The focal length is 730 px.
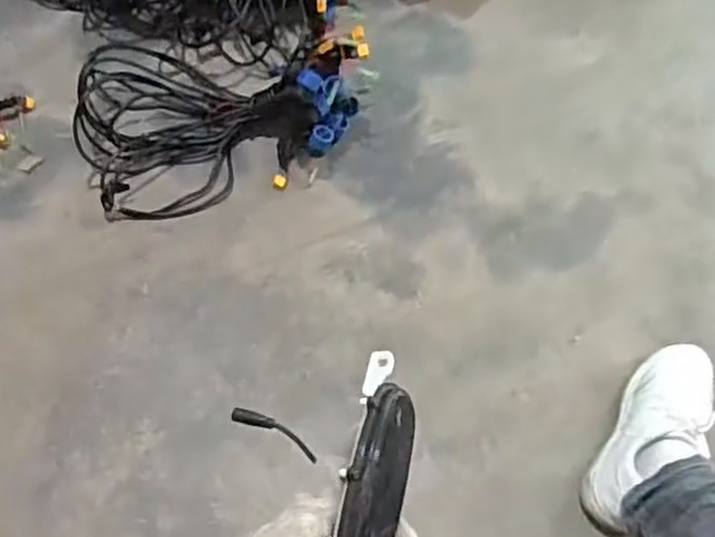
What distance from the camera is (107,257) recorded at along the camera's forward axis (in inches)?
38.34

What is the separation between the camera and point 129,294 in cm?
94.9

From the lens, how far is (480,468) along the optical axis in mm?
891

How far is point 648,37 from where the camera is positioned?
127.5 centimetres

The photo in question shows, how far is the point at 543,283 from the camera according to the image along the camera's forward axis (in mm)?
1045

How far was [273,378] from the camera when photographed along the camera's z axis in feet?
3.02

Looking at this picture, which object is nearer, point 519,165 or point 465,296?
point 465,296

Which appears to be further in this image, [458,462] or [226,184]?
[226,184]

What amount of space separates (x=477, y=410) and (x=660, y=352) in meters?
0.25

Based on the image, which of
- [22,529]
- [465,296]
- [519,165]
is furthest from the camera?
[519,165]

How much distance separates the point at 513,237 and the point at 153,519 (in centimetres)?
62.6

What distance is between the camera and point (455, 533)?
0.85m

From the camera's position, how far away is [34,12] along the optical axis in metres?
1.20

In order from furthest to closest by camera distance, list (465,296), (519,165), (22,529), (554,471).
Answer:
(519,165), (465,296), (554,471), (22,529)

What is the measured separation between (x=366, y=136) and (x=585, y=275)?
373 mm

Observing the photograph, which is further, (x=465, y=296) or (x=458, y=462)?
(x=465, y=296)

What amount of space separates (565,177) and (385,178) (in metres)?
0.26

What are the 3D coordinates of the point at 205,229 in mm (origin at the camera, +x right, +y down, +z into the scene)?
(-215, -53, 1014)

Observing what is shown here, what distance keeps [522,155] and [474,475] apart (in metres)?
0.49

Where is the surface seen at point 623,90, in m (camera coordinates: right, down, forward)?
(0.415, -0.275, 1.248)

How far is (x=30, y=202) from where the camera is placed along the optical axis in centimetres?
101.8

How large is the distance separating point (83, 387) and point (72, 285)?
0.15m

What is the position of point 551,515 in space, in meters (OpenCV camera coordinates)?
(0.231, 0.299, 0.875)
